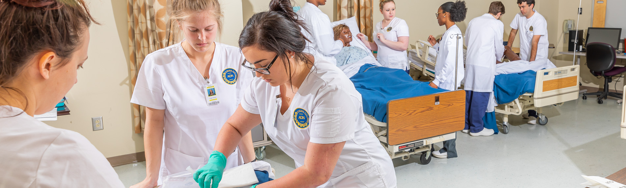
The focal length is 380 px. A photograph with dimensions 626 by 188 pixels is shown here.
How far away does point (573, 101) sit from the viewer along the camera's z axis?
5.79 metres

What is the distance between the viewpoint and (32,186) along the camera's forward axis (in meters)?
0.57

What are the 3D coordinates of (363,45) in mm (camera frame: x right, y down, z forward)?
(590, -571, 4492)

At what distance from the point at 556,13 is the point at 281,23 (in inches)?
279

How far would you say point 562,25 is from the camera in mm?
6625

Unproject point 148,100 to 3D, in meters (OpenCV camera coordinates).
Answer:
(-0.62, 0.02, 1.46)

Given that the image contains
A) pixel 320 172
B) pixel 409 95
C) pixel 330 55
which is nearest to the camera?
pixel 320 172

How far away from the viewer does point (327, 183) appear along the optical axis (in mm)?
1329

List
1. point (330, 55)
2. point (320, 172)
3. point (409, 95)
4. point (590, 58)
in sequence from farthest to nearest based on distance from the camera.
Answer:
1. point (590, 58)
2. point (330, 55)
3. point (409, 95)
4. point (320, 172)

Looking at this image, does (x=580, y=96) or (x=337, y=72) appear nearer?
(x=337, y=72)

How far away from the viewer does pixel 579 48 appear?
20.2 feet

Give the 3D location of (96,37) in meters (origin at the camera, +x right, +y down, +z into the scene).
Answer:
(-1.82, -0.47, 3.24)

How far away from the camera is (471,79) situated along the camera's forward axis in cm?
415

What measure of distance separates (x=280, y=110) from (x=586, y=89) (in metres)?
6.93

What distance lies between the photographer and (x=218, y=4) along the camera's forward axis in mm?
1529

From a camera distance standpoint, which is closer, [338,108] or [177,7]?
[338,108]

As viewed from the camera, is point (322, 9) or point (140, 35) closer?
point (140, 35)

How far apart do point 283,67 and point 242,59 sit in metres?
0.50

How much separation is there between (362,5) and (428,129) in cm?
222

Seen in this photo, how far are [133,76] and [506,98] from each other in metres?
3.78

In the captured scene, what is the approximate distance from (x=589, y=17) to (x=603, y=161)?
401 cm

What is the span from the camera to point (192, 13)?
1.43 metres

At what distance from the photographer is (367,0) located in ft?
15.4
